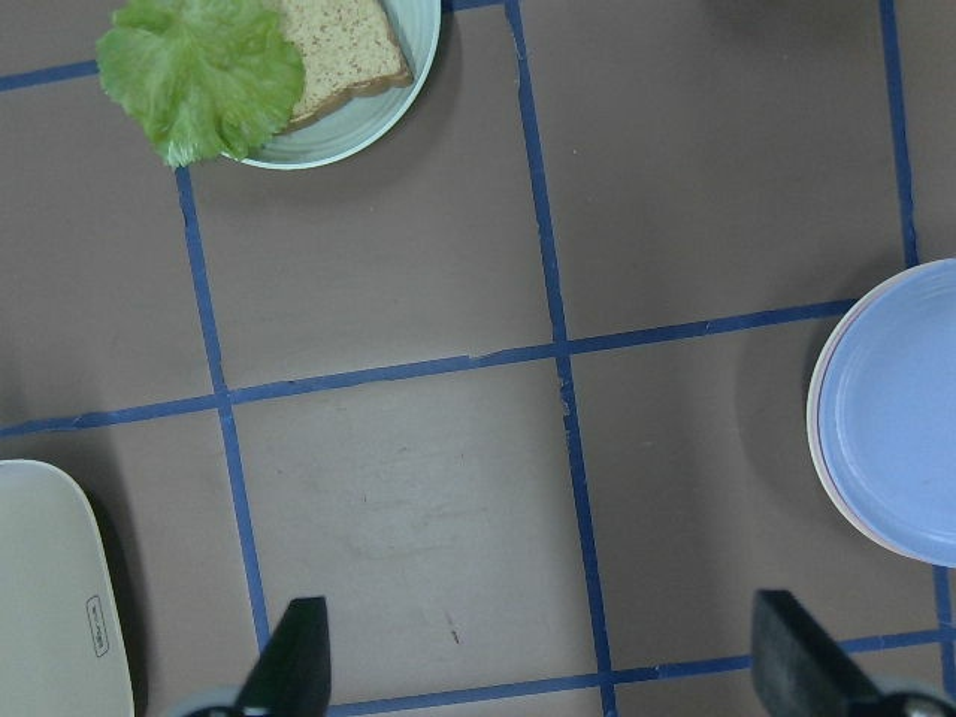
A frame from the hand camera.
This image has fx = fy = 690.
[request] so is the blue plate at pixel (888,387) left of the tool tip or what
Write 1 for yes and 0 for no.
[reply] 0
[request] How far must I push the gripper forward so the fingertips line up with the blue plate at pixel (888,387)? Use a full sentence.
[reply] The forward offset of the blue plate at pixel (888,387) from the gripper's fingertips along the gripper's axis is 12.3 in.
